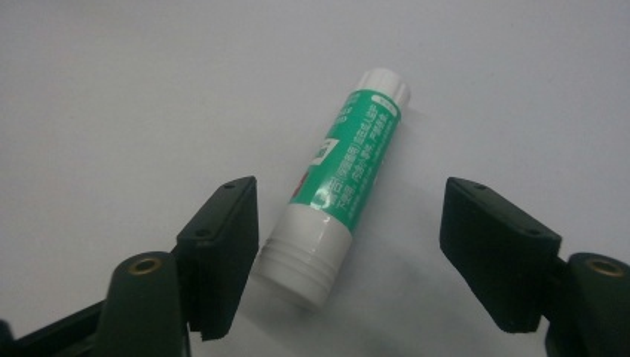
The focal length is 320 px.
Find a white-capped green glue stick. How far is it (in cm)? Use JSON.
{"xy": [302, 253], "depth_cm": 9.6}
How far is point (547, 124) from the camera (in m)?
0.146
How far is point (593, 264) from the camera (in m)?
0.062
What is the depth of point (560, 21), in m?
0.185
